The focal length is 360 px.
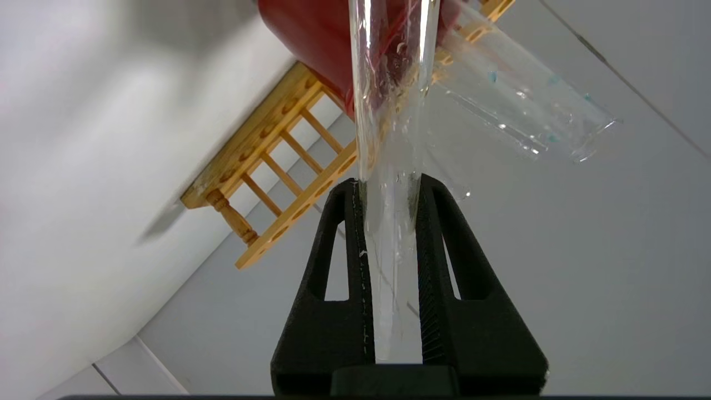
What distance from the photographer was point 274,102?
300mm

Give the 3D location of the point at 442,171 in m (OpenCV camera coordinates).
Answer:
(0.115, -0.045, 0.496)

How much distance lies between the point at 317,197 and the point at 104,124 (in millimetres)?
172

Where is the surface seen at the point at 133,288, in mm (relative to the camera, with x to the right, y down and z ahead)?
(-268, 99, 427)

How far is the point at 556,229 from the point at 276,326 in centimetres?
43.5

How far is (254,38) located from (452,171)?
334mm

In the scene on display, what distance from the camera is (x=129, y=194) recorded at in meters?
0.264

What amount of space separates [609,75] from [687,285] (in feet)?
0.947

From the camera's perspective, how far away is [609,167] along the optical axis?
458 millimetres

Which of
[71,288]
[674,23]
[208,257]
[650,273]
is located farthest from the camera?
[208,257]

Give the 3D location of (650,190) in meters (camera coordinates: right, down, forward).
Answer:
(0.369, -0.017, 0.453)

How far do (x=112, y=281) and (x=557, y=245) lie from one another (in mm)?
530

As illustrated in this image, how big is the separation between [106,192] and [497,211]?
435 millimetres

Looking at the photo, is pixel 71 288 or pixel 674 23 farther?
pixel 674 23

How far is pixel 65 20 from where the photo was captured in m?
0.136

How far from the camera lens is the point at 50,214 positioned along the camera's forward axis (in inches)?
8.45

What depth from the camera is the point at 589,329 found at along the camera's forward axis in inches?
19.18

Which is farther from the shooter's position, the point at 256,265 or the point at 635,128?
the point at 256,265

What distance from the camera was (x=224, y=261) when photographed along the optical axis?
578 millimetres

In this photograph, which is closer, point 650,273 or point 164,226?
point 164,226

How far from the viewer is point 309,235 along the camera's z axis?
21.43 inches

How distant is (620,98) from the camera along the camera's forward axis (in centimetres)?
44.7

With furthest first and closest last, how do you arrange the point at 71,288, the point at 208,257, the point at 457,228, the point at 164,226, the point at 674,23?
the point at 208,257
the point at 674,23
the point at 164,226
the point at 71,288
the point at 457,228
